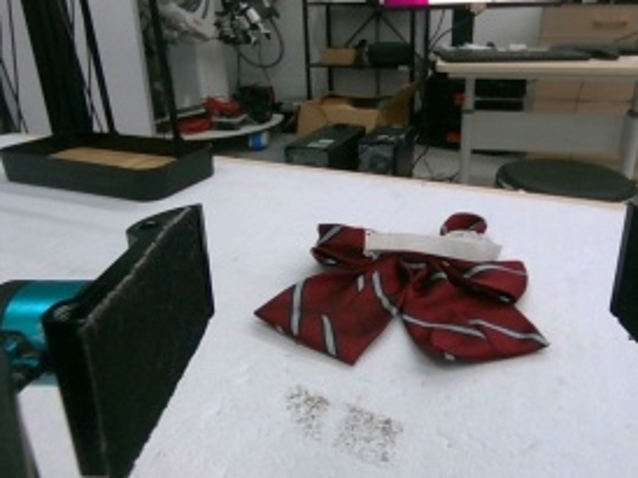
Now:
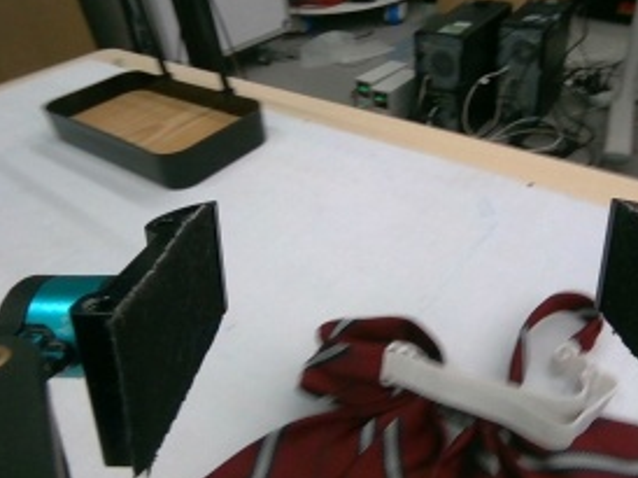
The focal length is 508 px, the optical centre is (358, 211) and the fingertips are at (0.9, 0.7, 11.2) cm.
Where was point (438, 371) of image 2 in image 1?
[400, 236]
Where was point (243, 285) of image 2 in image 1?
[236, 240]
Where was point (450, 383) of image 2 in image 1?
[409, 241]
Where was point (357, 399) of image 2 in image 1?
[351, 261]
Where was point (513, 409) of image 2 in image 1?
[447, 248]
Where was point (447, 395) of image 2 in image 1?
[408, 247]
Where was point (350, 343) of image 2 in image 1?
[341, 229]
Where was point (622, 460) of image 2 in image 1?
[511, 269]
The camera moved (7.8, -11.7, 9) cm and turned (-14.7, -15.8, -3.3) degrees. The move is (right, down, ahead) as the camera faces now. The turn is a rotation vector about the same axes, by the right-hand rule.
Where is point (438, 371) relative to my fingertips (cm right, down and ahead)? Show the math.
In image 1: (400, 236)
Lens distortion: small
With the camera's turn undone = (400, 236) rotated by (14.7, 15.8, 3.3) degrees = (554, 108)
Shift in y = 108 - 371 = -263 px
Pixels from centre = 108 - 211 = -103 px
Depth = (focal length × move down - pixels from centre × move ahead) / shift = (508 × (-11.7) - (-103) × 9) / (-263) = (-5943.6 - (-927)) / (-263) = -5016.6 / (-263) = 19.1 cm
Right of the camera = (x - centre x) × depth / focal length = (438 - 358) × 19.1 / 508 = 3.0 cm
Down from the camera = (y - centre y) × depth / focal length = (371 - 211) × 19.1 / 508 = 6.0 cm
From the fingertips = (right, down, depth) - fingertips = (3.0, 6.0, 19.1) - (0.9, 0.7, 11.2) = (2.1, 5.3, 7.9) cm
Between the fingers? no
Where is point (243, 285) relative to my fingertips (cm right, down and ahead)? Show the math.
In image 1: (236, 240)
Lens distortion: small
With the camera's turn undone = (236, 240) rotated by (14.7, 15.8, 3.3) degrees = (380, 105)
Shift in y = 105 - 285 = -180 px
Pixels from centre = 105 - 211 = -106 px
Depth = (focal length × move down - pixels from centre × move ahead) / shift = (508 × (-11.7) - (-106) × 9) / (-180) = (-5943.6 - (-954)) / (-180) = -4989.6 / (-180) = 27.7 cm
Right of the camera = (x - centre x) × depth / focal length = (243 - 358) × 27.7 / 508 = -6.3 cm
Down from the camera = (y - centre y) × depth / focal length = (285 - 211) × 27.7 / 508 = 4.0 cm
From the fingertips = (right, down, depth) - fingertips = (-6.3, 4.0, 27.7) - (0.9, 0.7, 11.2) = (-7.2, 3.3, 16.5) cm
Between the fingers? no
